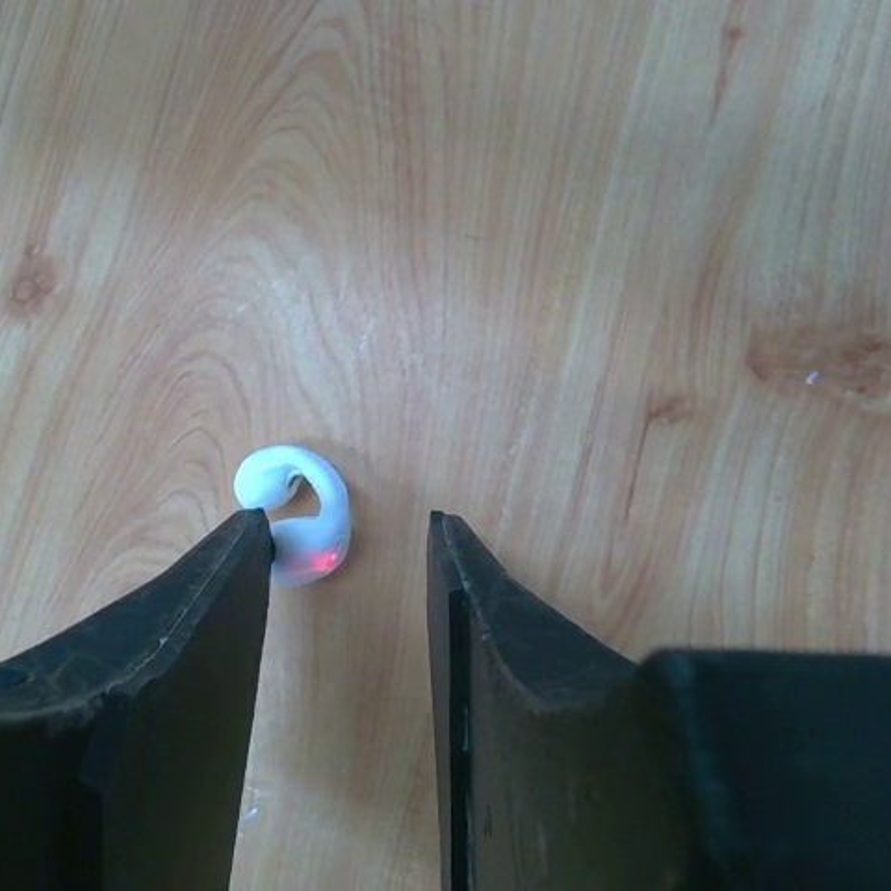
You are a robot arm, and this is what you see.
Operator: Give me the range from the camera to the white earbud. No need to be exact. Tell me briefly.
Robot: It's roughly 16 centimeters from the lens.
